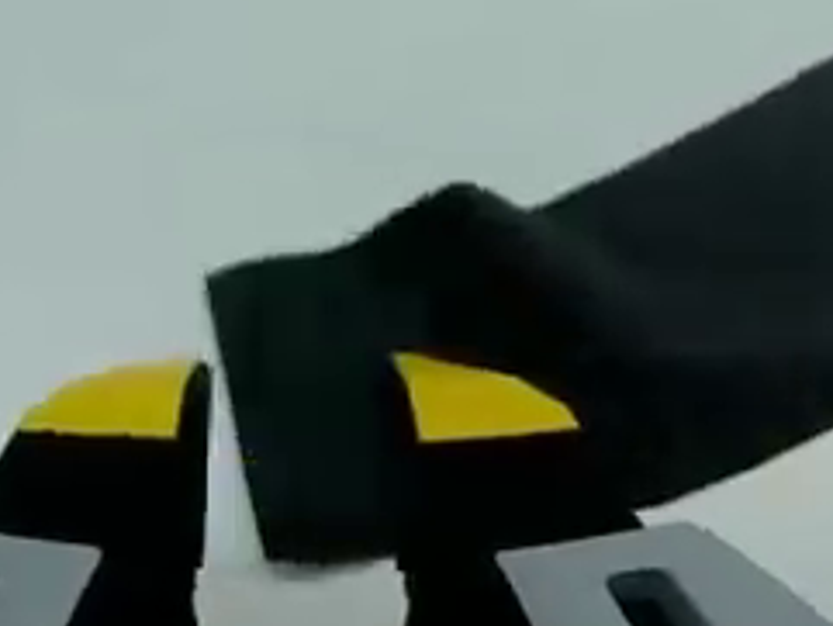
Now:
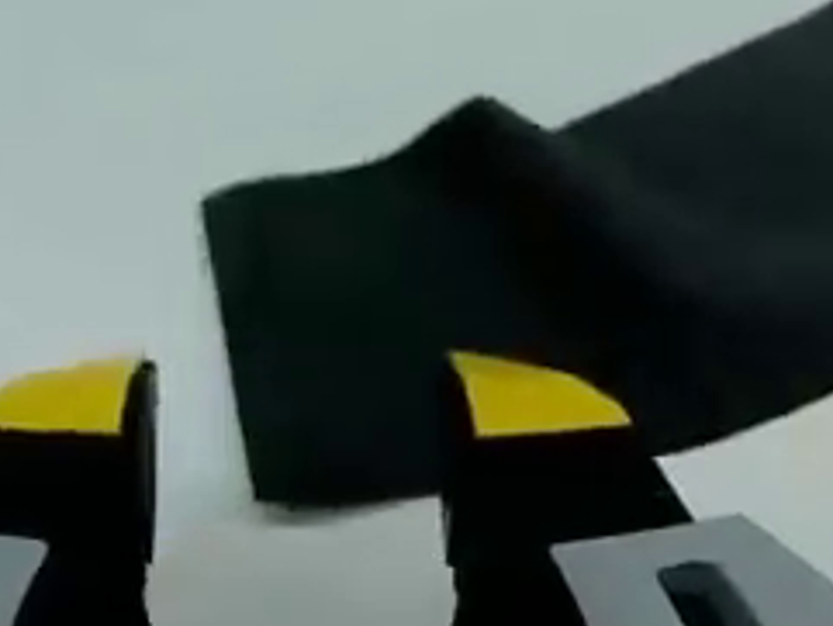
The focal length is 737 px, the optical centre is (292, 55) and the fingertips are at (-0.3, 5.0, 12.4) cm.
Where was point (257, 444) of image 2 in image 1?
[261, 508]
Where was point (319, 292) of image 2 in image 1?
[310, 373]
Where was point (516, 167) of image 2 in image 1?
[495, 253]
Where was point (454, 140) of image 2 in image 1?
[433, 224]
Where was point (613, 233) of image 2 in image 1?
[589, 312]
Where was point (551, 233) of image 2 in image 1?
[529, 313]
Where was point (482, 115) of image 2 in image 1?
[461, 201]
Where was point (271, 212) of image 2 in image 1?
[269, 292]
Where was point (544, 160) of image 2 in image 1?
[521, 243]
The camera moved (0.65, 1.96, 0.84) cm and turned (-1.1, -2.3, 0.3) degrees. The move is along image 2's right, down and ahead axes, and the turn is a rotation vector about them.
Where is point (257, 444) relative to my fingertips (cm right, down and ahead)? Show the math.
Match in image 1: (261, 508)
Lens distortion: too large to triangulate
Estimated depth: about 14.2 cm
Right of the camera: about -0.8 cm
Down from the camera: about 8.3 cm
Offset = (right, down, depth) - fingertips = (-0.8, 8.3, 14.2) - (-0.3, 5.0, 12.4) = (-0.5, 3.3, 1.8) cm
Between the fingers? no
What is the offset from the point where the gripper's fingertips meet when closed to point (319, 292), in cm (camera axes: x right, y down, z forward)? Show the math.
Match in image 1: (310, 373)
Lens distortion: too large to triangulate
Estimated depth: about 16.9 cm
Right of the camera: about 0.6 cm
Down from the camera: about 5.6 cm
Offset = (right, down, depth) - fingertips = (0.6, 5.6, 16.9) - (-0.3, 5.0, 12.4) = (0.9, 0.6, 4.5) cm
Between the fingers? no
